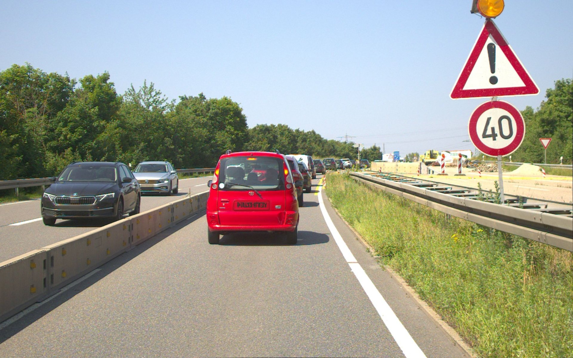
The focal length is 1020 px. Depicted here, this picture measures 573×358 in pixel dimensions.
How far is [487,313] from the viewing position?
27.7ft

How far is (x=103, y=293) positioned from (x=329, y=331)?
136 inches

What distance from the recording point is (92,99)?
7614 cm

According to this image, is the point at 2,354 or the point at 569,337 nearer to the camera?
the point at 569,337

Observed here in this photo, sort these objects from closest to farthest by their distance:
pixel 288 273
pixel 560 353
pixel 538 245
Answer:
pixel 560 353
pixel 538 245
pixel 288 273

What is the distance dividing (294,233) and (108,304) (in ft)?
24.4

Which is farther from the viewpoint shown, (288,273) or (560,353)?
(288,273)

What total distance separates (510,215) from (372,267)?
12.2ft

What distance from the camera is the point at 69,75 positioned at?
65837 millimetres

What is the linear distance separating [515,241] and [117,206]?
46.4 ft

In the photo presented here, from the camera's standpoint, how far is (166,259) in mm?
15652

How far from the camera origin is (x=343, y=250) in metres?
17.3

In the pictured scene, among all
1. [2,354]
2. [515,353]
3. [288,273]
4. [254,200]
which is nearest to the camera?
[515,353]

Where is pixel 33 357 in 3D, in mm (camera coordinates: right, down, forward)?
(-1927, 1390, 7854)

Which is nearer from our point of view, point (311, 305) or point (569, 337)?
point (569, 337)

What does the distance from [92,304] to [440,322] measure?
12.1 feet

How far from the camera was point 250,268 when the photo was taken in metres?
14.4

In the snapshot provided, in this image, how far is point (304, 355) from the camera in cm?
801

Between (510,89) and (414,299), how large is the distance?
349 cm

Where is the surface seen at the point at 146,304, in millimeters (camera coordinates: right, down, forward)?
(-1463, 1360, 10853)

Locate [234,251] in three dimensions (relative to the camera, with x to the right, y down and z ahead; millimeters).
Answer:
(-829, 1257, 16931)

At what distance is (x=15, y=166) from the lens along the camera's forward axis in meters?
44.7

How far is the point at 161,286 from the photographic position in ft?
40.4
